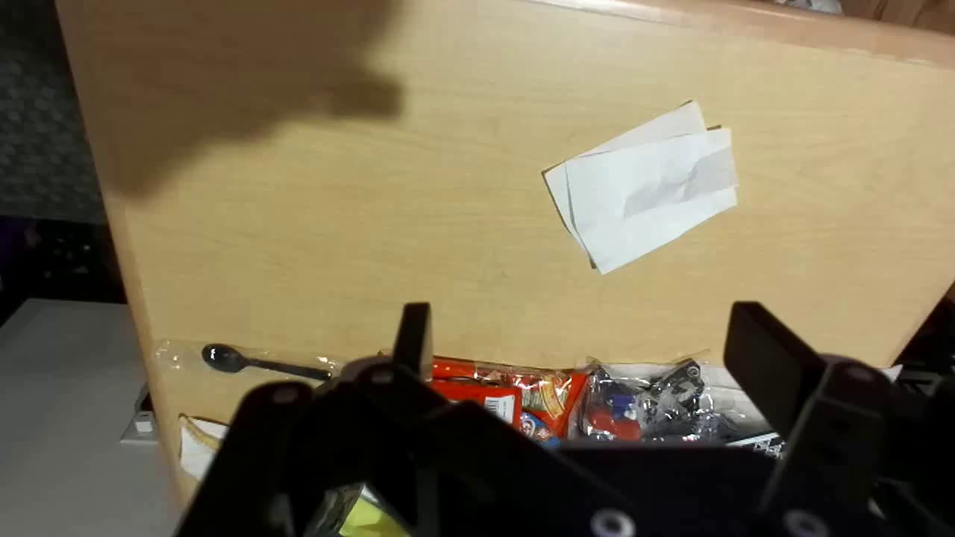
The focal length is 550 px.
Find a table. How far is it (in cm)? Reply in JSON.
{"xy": [462, 187], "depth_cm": 51.1}
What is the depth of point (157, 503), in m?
1.088
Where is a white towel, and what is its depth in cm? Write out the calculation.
Position in the image: (649, 197)
Opposite edges: (565, 226), (732, 148)
Span in the image = sqrt((732 - 565)^2 + (226 - 148)^2) = 184 px
Actual span ≈ 16.9 cm
Distance from the camera = focal length * actual span / span in the image = 550 * 16.9 / 184 = 50.5 cm
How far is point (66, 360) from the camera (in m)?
1.398
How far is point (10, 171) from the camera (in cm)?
116.0
